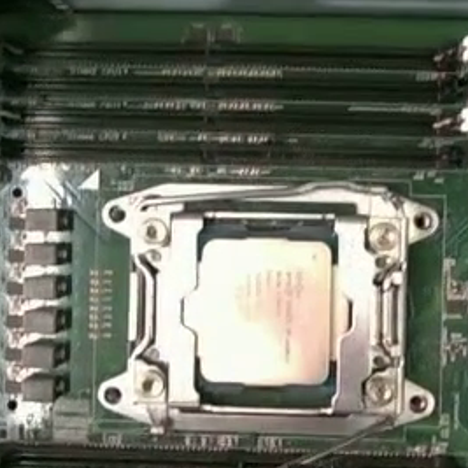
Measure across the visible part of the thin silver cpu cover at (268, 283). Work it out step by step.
Actual span ≈ 7.1 cm
Edge pixels: (268, 186), (268, 421)
Apparent span = 421 - 186 = 235 px
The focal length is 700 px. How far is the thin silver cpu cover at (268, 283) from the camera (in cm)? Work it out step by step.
Depth = focal length × actual span / apparent span = 700 × 7.1 / 235 = 21.1 cm
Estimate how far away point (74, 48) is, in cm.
21.3
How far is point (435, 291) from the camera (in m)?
0.214
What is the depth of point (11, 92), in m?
0.210
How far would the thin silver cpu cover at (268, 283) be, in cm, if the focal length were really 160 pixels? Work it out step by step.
Depth = focal length × actual span / apparent span = 160 × 7.1 / 235 = 4.8 cm
